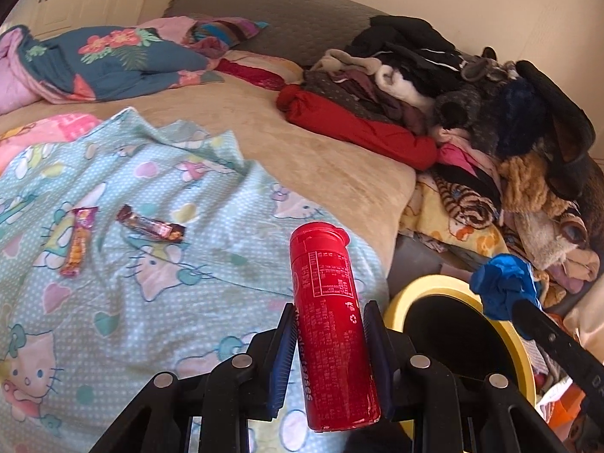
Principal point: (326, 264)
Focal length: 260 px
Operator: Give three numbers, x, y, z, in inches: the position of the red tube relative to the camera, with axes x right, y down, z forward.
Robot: (0.1, 1.2, 3.8)
